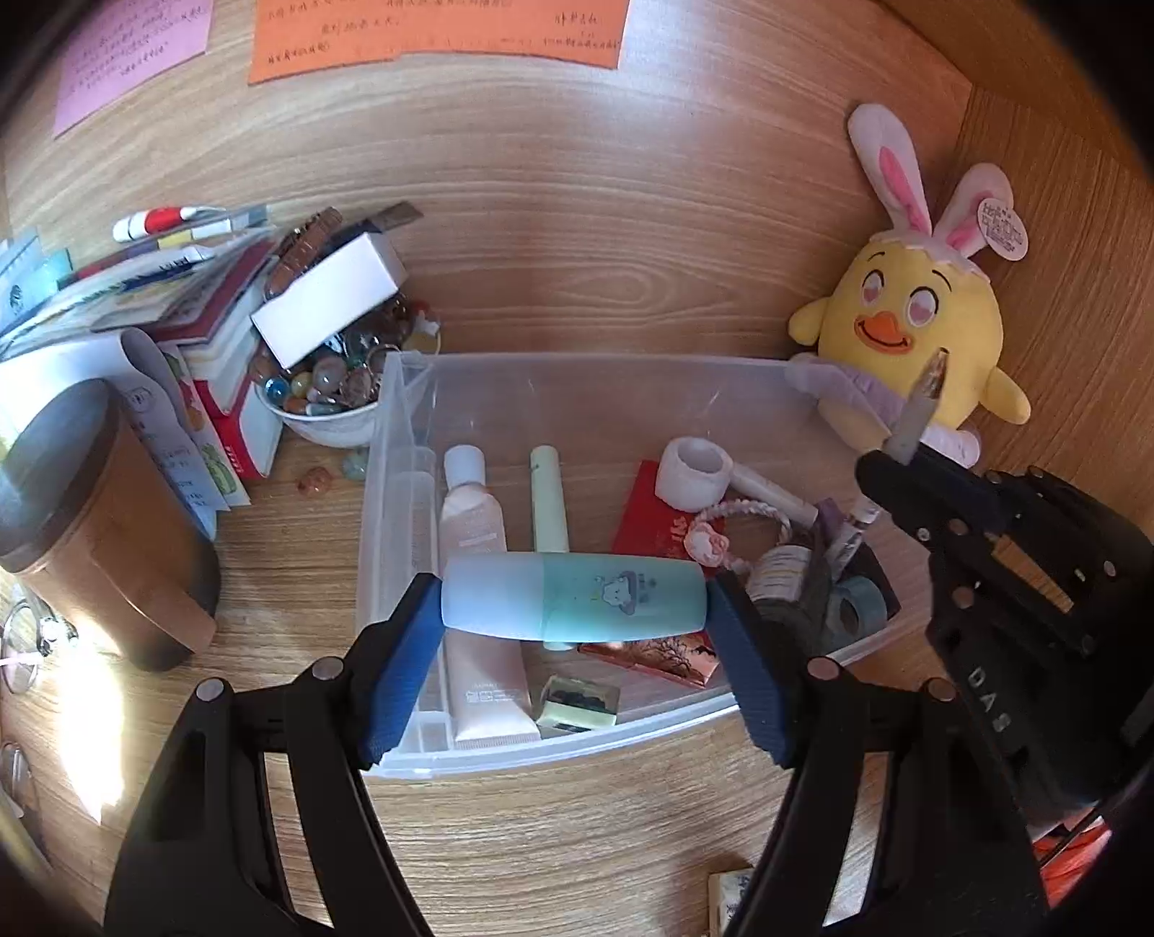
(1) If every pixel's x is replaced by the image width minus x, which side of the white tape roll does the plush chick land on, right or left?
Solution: left
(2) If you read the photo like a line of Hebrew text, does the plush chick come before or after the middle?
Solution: before
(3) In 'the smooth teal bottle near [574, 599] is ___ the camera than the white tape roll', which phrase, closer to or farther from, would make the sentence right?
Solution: closer to
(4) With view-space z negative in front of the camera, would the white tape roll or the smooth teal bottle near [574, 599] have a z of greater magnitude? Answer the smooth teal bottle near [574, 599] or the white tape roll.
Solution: the white tape roll
